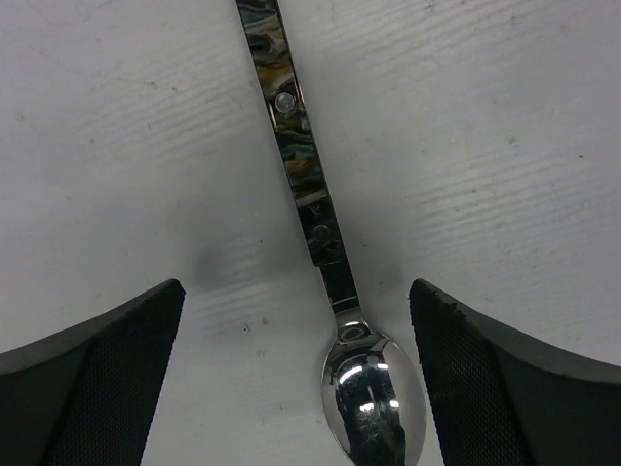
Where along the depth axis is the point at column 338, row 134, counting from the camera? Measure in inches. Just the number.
5.6
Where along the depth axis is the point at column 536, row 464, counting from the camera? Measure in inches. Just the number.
2.5
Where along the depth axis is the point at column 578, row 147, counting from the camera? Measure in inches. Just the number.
5.6
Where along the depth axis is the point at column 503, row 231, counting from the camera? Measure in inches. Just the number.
6.0
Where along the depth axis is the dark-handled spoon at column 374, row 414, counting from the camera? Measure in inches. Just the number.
6.3
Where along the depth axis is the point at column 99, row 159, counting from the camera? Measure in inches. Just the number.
5.9
